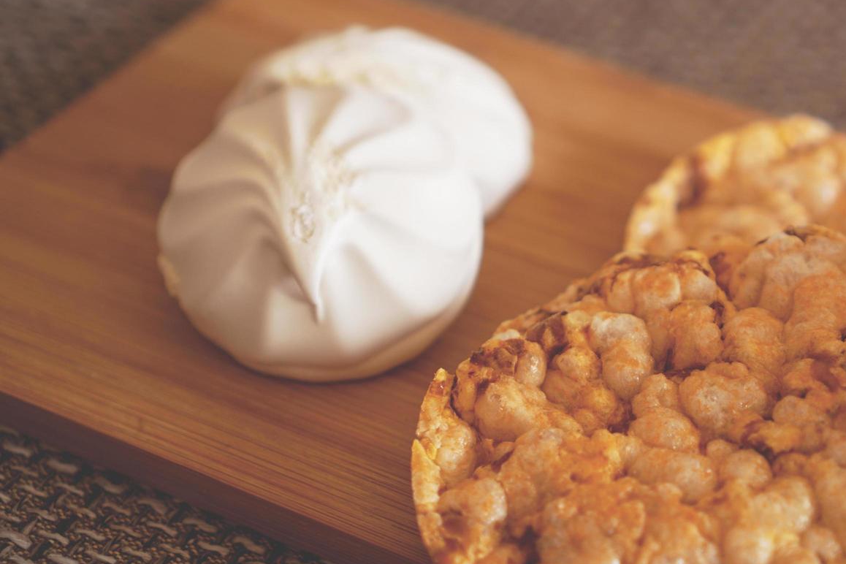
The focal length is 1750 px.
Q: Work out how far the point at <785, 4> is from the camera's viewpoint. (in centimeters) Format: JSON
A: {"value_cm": 42.6}
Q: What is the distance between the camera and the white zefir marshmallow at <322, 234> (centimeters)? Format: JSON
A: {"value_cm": 29.0}
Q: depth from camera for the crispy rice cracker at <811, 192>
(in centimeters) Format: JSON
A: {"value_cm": 32.3}
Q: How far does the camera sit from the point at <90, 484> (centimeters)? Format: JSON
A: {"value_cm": 29.4}
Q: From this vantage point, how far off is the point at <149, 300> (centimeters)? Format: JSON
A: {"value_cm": 31.1}
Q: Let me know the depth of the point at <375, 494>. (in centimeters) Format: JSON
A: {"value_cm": 28.4}
